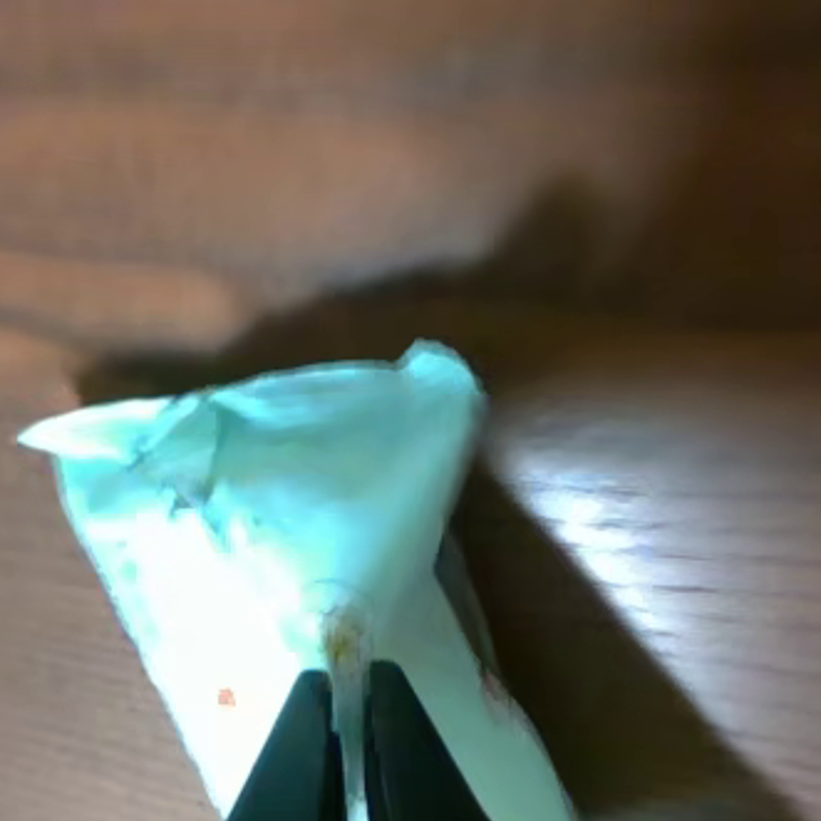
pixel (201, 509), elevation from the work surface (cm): 2.3
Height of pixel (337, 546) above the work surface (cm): 2.6
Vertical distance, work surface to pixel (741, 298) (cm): 0.0
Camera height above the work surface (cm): 10.9
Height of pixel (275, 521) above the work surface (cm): 2.6
